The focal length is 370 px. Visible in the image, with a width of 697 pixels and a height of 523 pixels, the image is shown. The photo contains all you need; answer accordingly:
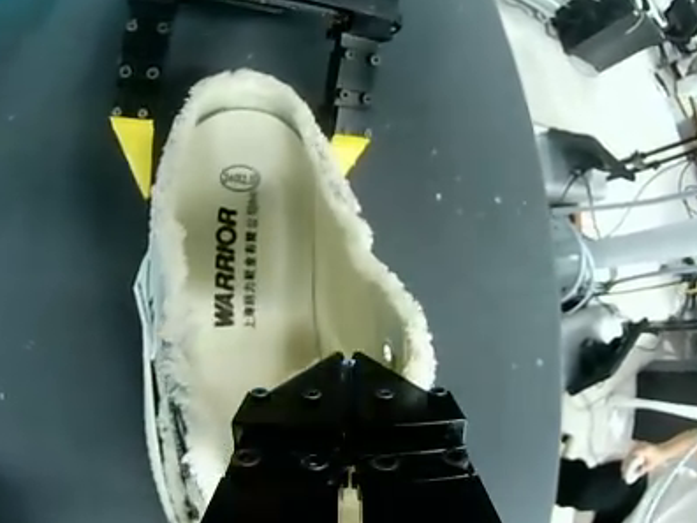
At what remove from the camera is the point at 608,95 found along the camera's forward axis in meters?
1.755

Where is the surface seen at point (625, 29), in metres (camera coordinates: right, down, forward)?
(1.463, -1.157, 1.244)

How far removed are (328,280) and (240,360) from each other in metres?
0.053

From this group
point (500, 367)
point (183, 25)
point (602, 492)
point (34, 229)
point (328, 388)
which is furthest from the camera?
point (602, 492)

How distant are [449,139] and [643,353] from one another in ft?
6.832

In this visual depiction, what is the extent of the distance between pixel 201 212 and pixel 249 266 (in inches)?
1.23

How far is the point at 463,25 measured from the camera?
0.890ft

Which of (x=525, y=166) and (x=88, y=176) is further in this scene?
(x=525, y=166)

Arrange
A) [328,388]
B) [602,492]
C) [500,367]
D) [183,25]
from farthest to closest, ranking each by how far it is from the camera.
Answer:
[602,492]
[500,367]
[183,25]
[328,388]

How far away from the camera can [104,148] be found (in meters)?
0.155

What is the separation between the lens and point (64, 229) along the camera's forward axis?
0.474 ft

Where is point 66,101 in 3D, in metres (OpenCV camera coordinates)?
(-0.155, -0.083, 0.146)

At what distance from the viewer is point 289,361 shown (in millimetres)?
162

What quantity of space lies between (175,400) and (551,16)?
2341mm

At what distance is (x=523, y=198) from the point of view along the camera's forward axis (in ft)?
0.881

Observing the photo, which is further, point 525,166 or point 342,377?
point 525,166

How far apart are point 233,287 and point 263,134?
69mm

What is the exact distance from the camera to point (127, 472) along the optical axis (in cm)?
14.3

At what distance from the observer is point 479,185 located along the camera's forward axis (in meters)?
0.249

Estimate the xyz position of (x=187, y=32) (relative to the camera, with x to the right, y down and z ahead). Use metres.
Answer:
(-0.097, -0.134, 0.176)

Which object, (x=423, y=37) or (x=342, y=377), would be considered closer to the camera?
(x=342, y=377)

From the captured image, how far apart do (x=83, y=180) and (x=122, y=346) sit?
85mm

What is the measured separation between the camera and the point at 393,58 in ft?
0.763
